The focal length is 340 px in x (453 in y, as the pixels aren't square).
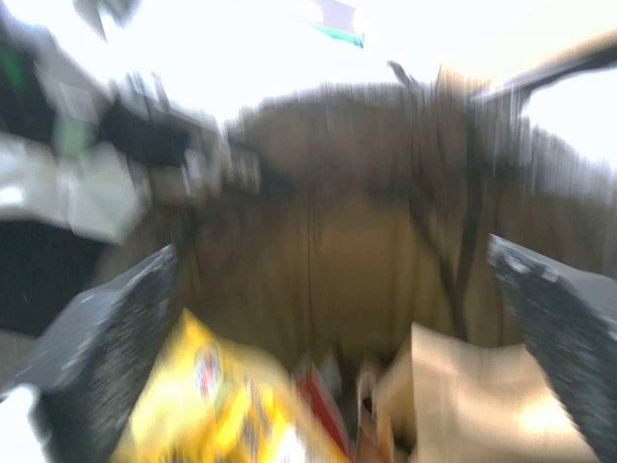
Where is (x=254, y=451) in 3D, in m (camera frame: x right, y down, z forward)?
(-0.028, 0.086, 0.176)

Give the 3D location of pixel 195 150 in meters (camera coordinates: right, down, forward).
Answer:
(-0.078, -0.041, 0.234)

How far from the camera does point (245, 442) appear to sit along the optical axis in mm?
176

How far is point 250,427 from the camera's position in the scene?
0.181 m

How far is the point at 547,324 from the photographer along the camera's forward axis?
9.3 centimetres

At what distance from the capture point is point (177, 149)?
0.762 ft

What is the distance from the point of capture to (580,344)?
0.082 m

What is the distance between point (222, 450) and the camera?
16.9 cm

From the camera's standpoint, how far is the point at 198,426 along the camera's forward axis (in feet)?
0.554

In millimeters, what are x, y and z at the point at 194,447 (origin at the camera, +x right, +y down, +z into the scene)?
(-56, 79, 164)

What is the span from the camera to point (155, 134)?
22.7cm

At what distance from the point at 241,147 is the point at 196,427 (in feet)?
0.444

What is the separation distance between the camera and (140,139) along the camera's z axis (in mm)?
226
